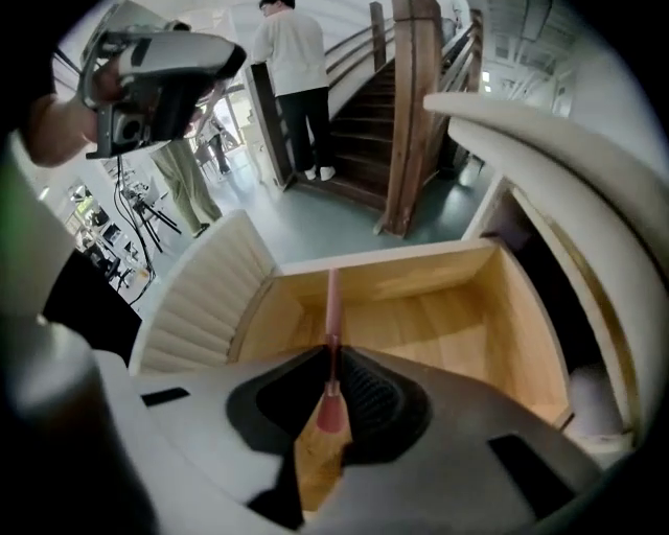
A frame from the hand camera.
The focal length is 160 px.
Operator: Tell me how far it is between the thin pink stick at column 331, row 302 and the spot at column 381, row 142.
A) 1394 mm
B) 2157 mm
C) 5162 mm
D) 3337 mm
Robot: A
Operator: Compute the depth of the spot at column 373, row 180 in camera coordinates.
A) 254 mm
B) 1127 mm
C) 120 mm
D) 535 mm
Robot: B
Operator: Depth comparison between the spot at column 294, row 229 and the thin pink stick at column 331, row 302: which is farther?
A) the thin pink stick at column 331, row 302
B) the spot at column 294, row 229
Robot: B
